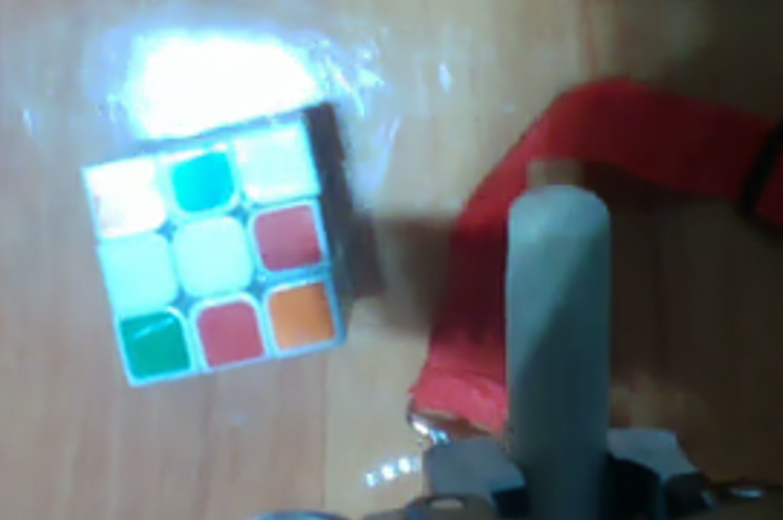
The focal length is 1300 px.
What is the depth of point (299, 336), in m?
0.313
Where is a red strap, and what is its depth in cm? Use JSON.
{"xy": [683, 143], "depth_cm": 35.5}
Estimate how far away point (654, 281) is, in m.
0.364
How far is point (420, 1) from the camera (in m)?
0.359
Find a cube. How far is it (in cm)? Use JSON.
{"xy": [221, 226], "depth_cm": 31.1}
